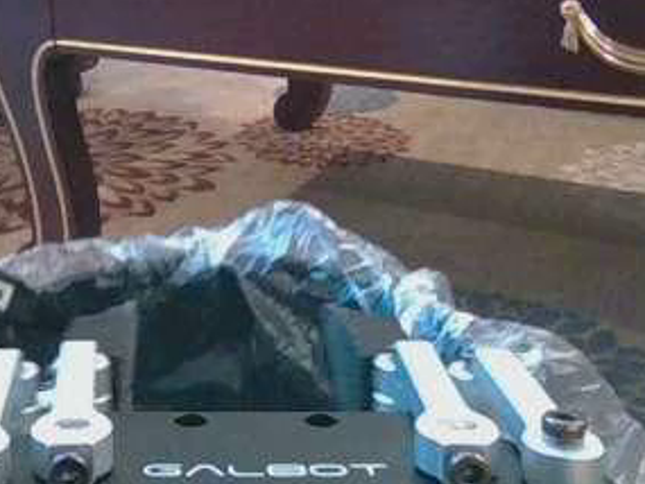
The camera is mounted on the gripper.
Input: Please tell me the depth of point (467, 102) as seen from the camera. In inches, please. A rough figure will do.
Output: ~70 in
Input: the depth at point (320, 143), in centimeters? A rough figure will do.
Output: ~156 cm
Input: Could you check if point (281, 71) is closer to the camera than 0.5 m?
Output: no
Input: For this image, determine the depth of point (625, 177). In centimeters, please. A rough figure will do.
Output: ~144 cm
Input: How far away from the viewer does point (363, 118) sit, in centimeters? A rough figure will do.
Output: ~169 cm
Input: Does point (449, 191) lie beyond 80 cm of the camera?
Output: yes
